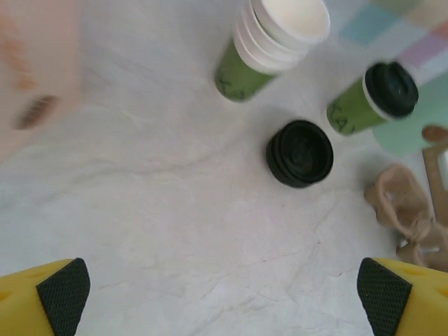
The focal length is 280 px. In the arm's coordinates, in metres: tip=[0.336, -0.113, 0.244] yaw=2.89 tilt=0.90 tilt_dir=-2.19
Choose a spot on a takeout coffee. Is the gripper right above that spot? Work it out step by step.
Takeout coffee: at (348, 113)
Where the gripper would land: (132, 273)
Gap right in the picture ≈ 0.287 m
Gap up in the picture ≈ 0.228 m
Picture right, in the arm's axes = (cos(yaw), sin(yaw)) = (cos(2.89), sin(2.89)) = (-0.969, 0.249)
Picture up, in the arm's axes = (-sin(yaw), cos(yaw)) = (-0.249, -0.969)
Move = gap right × picture right + gap up × picture up = 0.287 × (-0.969, 0.249) + 0.228 × (-0.249, -0.969) = (-0.335, -0.149) m
Goal = tip + move = (0.336, -0.113) + (-0.335, -0.149) = (0.001, -0.262) m
Length of the move = √((-0.335)² + (-0.149)²) = 0.367 m
Lined up (within 0.02 m)? 0.367 ≥ 0.02, so no
